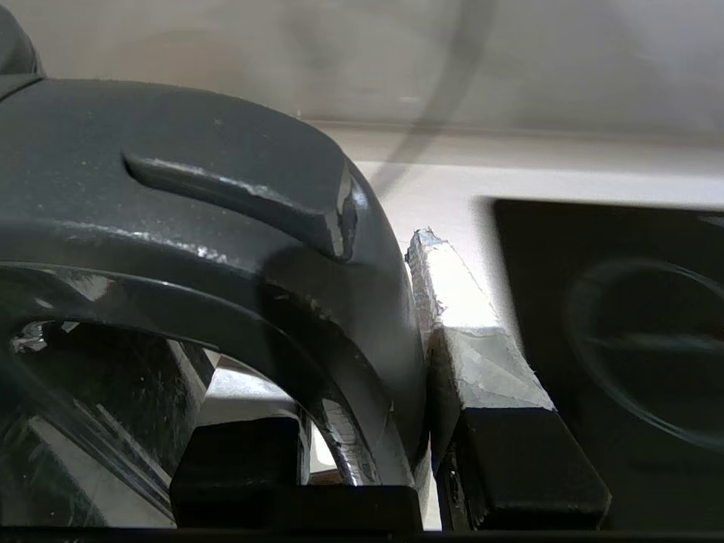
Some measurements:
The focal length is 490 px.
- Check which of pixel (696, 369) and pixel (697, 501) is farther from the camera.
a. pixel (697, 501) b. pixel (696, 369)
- b.
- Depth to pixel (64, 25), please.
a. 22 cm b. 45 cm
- b.
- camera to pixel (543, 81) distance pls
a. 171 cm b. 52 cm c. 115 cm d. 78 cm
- b.
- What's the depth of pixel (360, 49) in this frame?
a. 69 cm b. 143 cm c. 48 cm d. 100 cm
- c.
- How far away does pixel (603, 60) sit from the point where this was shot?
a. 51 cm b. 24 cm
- a.
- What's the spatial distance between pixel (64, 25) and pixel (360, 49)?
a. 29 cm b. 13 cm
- a.
